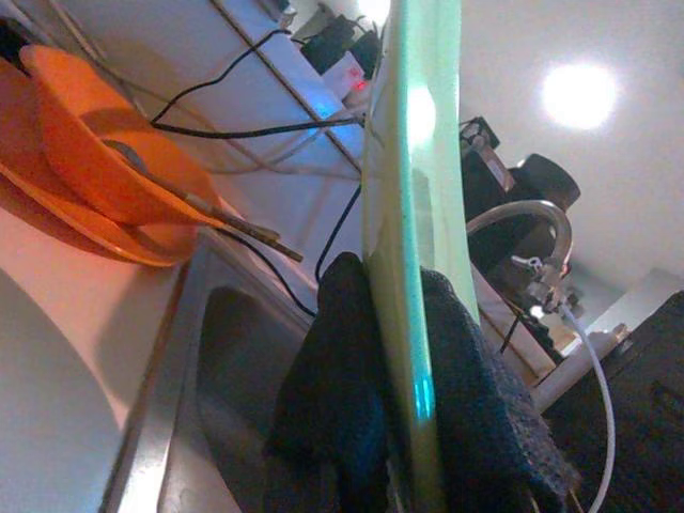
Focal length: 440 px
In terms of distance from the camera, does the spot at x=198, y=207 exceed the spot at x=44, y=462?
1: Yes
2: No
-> 1
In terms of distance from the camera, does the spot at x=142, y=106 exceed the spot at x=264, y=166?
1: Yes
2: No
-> 2
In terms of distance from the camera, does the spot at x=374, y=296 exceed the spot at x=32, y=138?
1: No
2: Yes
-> 1
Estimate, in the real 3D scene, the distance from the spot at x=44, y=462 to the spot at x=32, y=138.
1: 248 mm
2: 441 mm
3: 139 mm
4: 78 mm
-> 1
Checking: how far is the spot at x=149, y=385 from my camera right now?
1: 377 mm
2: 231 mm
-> 2
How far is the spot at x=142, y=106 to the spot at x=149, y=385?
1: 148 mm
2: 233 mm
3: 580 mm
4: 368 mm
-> 4
